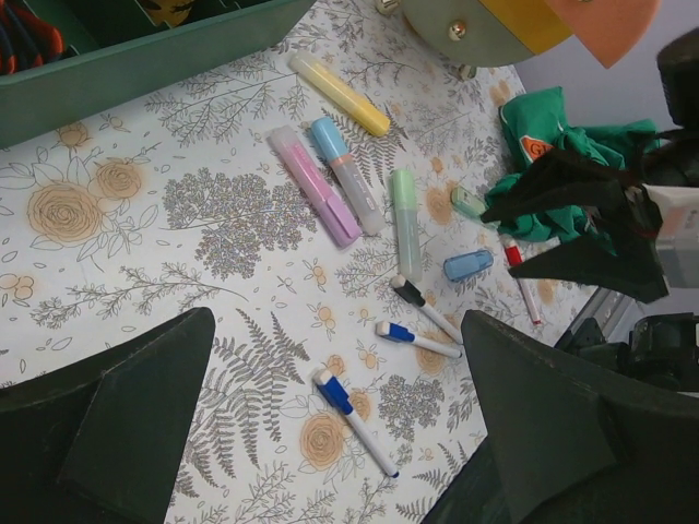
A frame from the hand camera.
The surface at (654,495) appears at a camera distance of 6.2 centimetres.
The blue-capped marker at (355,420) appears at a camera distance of 34.0 centimetres.
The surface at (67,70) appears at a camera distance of 20.9 centimetres.
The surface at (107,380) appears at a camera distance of 8.4 centimetres.
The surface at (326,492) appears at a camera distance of 31.8 centimetres.
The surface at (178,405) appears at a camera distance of 11.9 centimetres.
